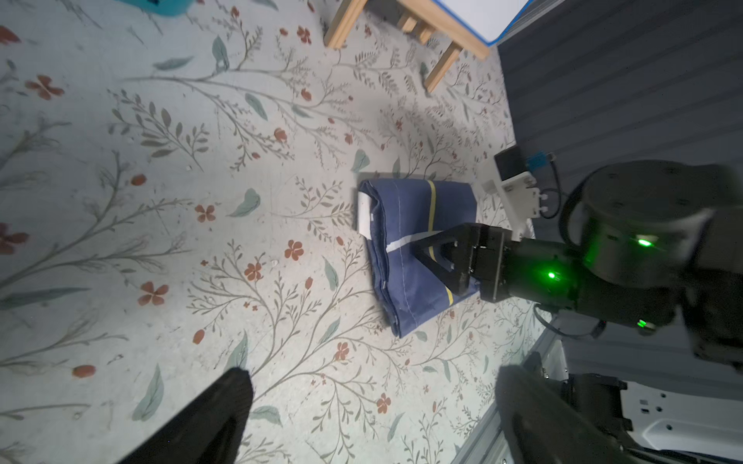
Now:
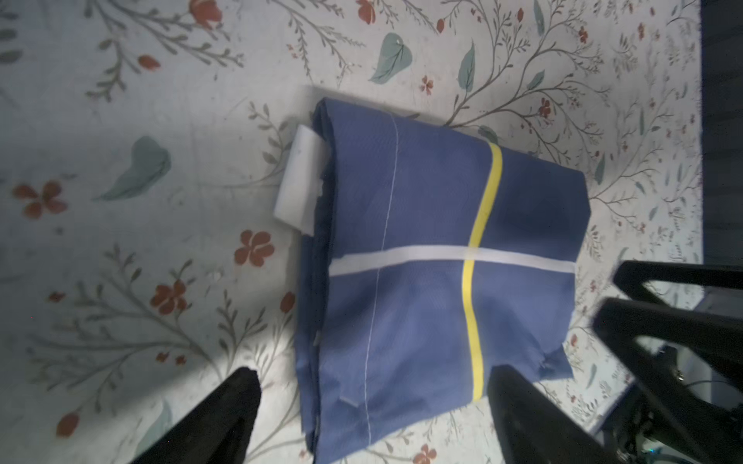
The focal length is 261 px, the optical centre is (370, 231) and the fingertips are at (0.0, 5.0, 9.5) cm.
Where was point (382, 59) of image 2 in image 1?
[356, 161]
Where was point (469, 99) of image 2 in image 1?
[401, 166]
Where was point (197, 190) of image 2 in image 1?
[270, 216]
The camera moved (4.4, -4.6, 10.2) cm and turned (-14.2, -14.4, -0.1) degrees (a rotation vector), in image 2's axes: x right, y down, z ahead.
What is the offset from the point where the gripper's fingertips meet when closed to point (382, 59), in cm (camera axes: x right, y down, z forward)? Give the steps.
Same point in image 1: (356, 161)
Lens distortion: small
With the camera's turn undone = (356, 161) rotated by (14.2, 14.4, 0.1) degrees = (425, 83)
Parallax in x = 425 − 382 = 43 px
Pixels from centre = 425 − 370 = 55 px
Depth = (focal length × move right − pixels from centre × move ahead) ÷ parallax = (261 × 4.4 − 55 × 10.2) ÷ 43 = (1148.4 − 561) ÷ 43 = 587.4 ÷ 43 = 13.7 cm
Right of the camera ≈ 0.7 cm
Down from the camera ≈ -8.5 cm
Offset = (right, down, depth) − fingertips = (0.7, -8.5, 13.7) − (0.0, 5.0, 9.5) = (0.7, -13.5, 4.2) cm
If I closed now, would that point be between the fingertips? no
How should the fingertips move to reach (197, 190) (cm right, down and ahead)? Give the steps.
Same point in image 1: (270, 216)
Lens distortion: small
With the camera's turn undone = (270, 216) rotated by (14.2, 14.4, 0.1) degrees = (338, 151)
Parallax in x = 338 − 197 = 141 px
Pixels from centre = 338 − 370 = -32 px
Depth = (focal length × move right − pixels from centre × move ahead) ÷ parallax = (261 × 4.4 − (-32) × 10.2) ÷ 141 = (1148.4 − (-326.4)) ÷ 141 = 1474.8 ÷ 141 = 10.5 cm
Right of the camera = (x − centre x) × depth ÷ focal length = (197 − 370) × 10.5 ÷ 261 = -7.0 cm
Down from the camera = (y − centre y) × depth ÷ focal length = (190 − 231) × 10.5 ÷ 261 = -1.6 cm
Offset = (right, down, depth) − fingertips = (-7.0, -1.6, 10.5) − (0.0, 5.0, 9.5) = (-7.0, -6.6, 1.0) cm
If I closed now, would that point be between the fingertips? no
